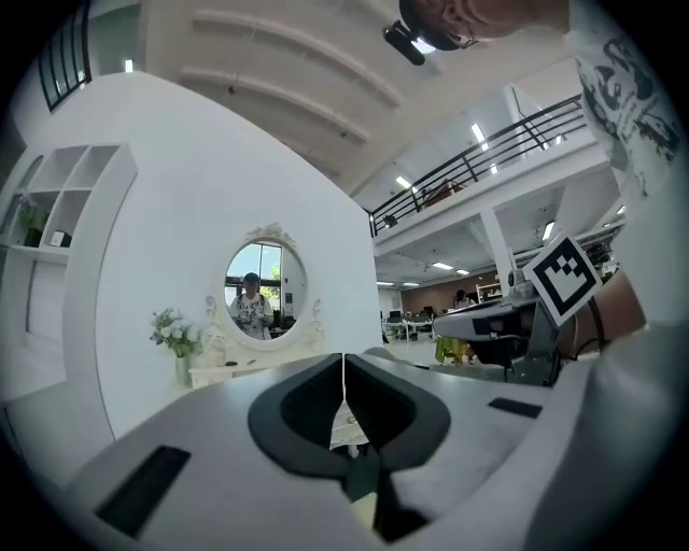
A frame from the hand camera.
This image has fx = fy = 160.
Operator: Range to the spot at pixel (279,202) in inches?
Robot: 38.2 inches
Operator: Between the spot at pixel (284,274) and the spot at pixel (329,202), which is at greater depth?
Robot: the spot at pixel (329,202)
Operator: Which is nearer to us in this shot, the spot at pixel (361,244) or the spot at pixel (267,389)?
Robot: the spot at pixel (267,389)
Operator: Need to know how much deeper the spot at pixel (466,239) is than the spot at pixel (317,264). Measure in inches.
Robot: 80.6 inches
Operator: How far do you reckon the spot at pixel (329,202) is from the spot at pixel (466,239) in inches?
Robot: 133.3 inches
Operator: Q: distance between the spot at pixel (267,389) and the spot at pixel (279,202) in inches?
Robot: 44.0 inches
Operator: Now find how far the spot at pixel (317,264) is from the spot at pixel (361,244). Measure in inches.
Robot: 19.4 inches
